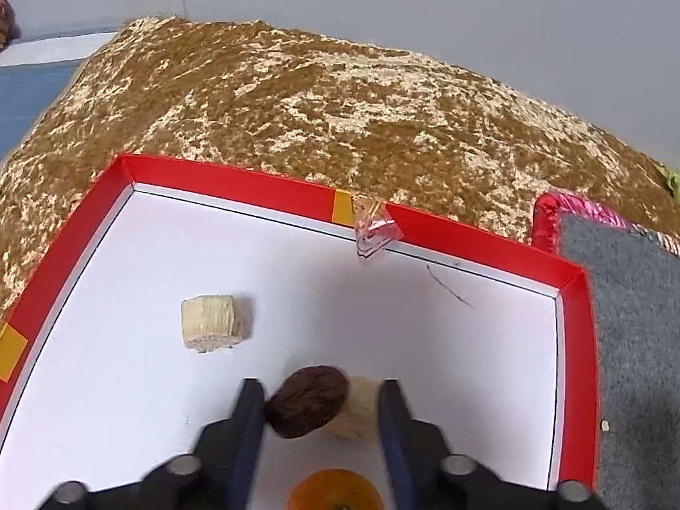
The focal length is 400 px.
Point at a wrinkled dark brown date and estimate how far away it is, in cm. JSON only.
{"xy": [309, 399], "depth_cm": 11.3}
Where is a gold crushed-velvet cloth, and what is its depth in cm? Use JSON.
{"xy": [402, 126], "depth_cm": 24.4}
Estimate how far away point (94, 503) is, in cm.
6.6
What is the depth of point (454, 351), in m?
0.177
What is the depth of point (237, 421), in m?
0.095
